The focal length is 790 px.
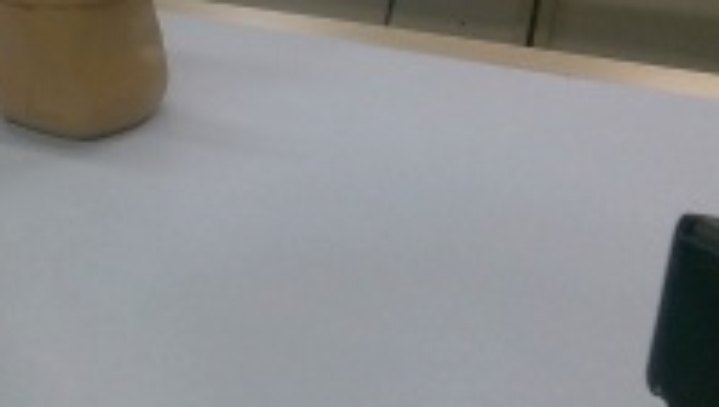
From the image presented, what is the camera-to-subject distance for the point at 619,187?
0.328 m

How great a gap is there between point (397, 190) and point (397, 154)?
3.1cm

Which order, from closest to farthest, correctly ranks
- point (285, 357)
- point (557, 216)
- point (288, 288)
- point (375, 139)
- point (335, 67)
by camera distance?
point (285, 357)
point (288, 288)
point (557, 216)
point (375, 139)
point (335, 67)

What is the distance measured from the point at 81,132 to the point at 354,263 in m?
0.139

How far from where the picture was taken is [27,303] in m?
0.231

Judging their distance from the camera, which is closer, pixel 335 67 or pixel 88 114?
pixel 88 114

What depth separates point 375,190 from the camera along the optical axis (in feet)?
1.023

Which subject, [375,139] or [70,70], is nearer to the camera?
[70,70]

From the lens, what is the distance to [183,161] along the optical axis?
1.050ft

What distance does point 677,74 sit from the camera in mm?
509

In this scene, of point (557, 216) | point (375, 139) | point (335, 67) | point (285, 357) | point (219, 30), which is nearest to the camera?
point (285, 357)

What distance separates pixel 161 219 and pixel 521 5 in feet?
4.385

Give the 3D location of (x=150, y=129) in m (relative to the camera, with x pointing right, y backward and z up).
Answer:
(-0.094, -0.346, 0.034)

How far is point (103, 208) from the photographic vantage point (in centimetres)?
28.3

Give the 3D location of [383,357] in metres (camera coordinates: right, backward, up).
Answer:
(0.005, -0.227, -0.043)

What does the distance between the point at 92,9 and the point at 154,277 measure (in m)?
0.126

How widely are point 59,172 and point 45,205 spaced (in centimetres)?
2.7

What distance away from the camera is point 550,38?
5.047ft

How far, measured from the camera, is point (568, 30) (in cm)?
152.5

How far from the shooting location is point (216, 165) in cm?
32.0

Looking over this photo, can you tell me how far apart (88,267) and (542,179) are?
7.03 inches

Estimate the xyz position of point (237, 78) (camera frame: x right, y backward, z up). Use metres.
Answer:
(-0.064, -0.404, 0.065)
